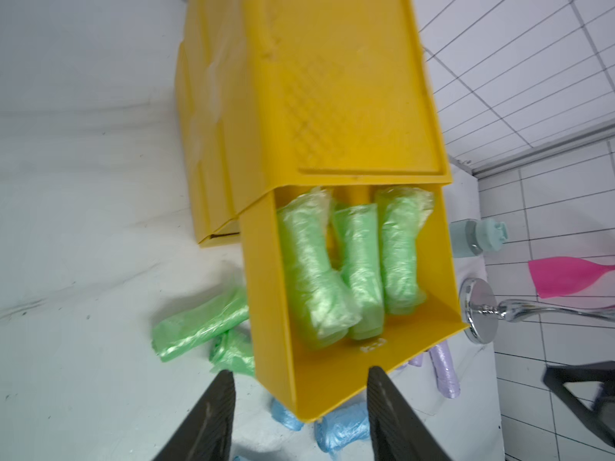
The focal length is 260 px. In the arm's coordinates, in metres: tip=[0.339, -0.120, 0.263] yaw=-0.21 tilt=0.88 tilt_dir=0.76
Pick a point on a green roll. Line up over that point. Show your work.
Green roll: pixel (191, 327)
Spot straight below the gripper: (177, 323)
Gap right in the picture ≈ 0.015 m
Gap up in the picture ≈ -0.005 m
Picture right, in the arm's axes = (cos(yaw), sin(yaw)) = (cos(-0.21), sin(-0.21)) = (0.978, -0.208)
Picture up, in the arm's axes = (-sin(yaw), cos(yaw)) = (0.208, 0.978)
Move = gap right × picture right + gap up × picture up = 0.015 × (0.978, -0.208) + (-0.005) × (0.208, 0.978) = (0.014, -0.008) m
Goal = tip + move = (0.339, -0.120) + (0.014, -0.008) = (0.353, -0.128) m
Distance to move = √(0.014² + (-0.008)²) = 0.016 m
Already lined up (within 0.02 m)? 0.016 < 0.02, so yes
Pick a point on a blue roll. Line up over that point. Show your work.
Blue roll: pixel (343, 428)
Spot straight below the gripper: (177, 323)
Gap right in the picture ≈ 0.219 m
Gap up in the picture ≈ -0.140 m
Picture right, in the arm's axes = (cos(yaw), sin(yaw)) = (cos(-0.21), sin(-0.21)) = (0.978, -0.208)
Picture up, in the arm's axes = (-sin(yaw), cos(yaw)) = (0.208, 0.978)
Move = gap right × picture right + gap up × picture up = 0.219 × (0.978, -0.208) + (-0.140) × (0.208, 0.978) = (0.185, -0.182) m
Goal = tip + move = (0.339, -0.120) + (0.185, -0.182) = (0.524, -0.302) m
Distance to move = √(0.185² + (-0.182)²) = 0.260 m
Already lined up (within 0.02 m)? 0.260 ≥ 0.02, so no
